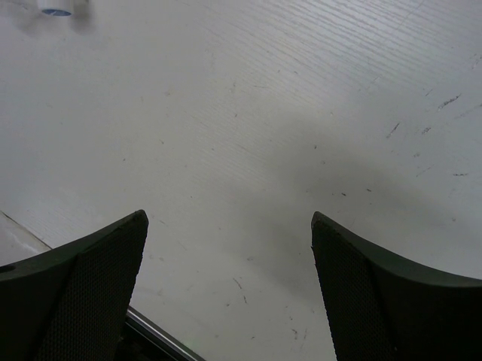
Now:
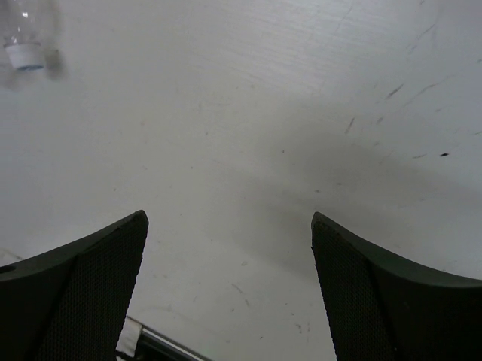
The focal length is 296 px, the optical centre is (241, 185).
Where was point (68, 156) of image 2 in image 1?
[80, 117]
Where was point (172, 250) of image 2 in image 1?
[175, 232]
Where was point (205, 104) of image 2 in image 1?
[240, 84]
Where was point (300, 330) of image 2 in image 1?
[296, 336]
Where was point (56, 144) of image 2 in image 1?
[69, 101]
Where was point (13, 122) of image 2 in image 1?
[25, 70]
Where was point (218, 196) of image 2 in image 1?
[236, 184]
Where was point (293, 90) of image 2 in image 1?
[339, 83]
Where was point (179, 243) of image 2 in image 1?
[184, 226]
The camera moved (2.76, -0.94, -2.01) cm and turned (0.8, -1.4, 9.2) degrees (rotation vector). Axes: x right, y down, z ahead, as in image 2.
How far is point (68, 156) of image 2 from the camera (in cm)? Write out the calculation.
In image 1: (80, 117)
Lens distortion: small
With the camera's turn undone = (80, 117) rotated by (-0.8, 1.4, -9.2) degrees = (81, 148)
Shift in x = 81 - 68 = 13 px
Pixels from centre = 81 - 241 = -160 px
Depth = (focal length * move right - pixels from centre * move ahead) / shift = (296 * 2.76 - (-160) * (-2.01)) / 13 = (816.96 - 321.6) / 13 = 495.36 / 13 = 38.1 cm
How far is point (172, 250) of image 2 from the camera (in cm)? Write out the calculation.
In image 1: (175, 232)
Lens distortion: small
With the camera's turn undone = (175, 232) rotated by (-0.8, 1.4, -9.2) degrees = (191, 245)
Shift in x = 191 - 172 = 19 px
Pixels from centre = 191 - 241 = -50 px
Depth = (focal length * move right - pixels from centre * move ahead) / shift = (296 * 2.76 - (-50) * (-2.01)) / 19 = (816.96 - 100.5) / 19 = 716.46 / 19 = 37.7 cm
